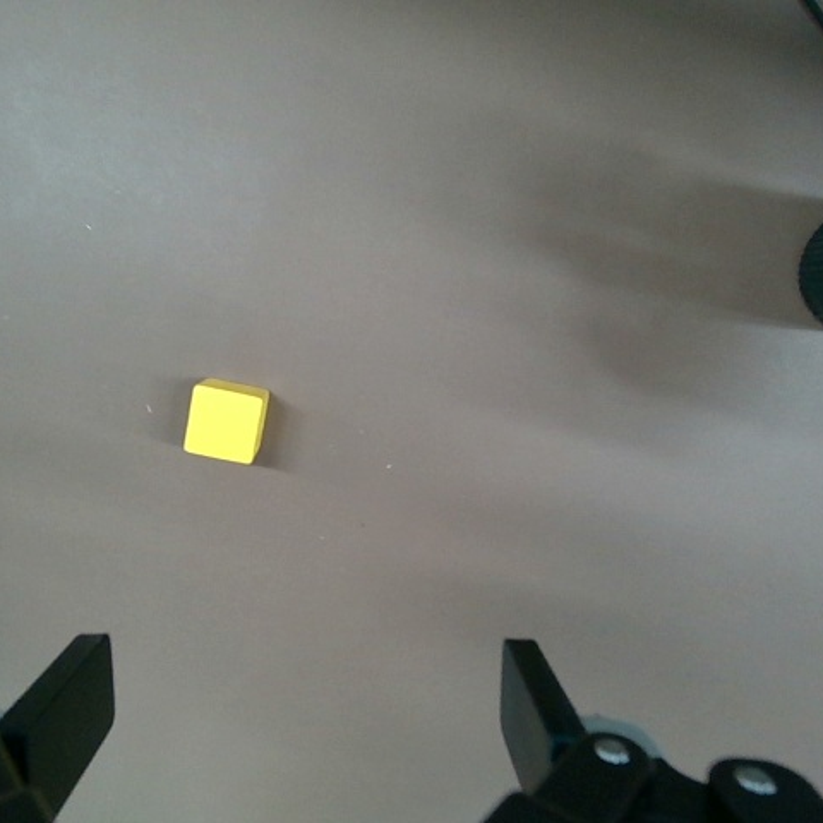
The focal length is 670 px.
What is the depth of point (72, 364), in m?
0.52
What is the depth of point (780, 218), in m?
0.49
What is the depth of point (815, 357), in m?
0.51
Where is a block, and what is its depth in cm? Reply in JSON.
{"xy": [227, 422], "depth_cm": 47.4}
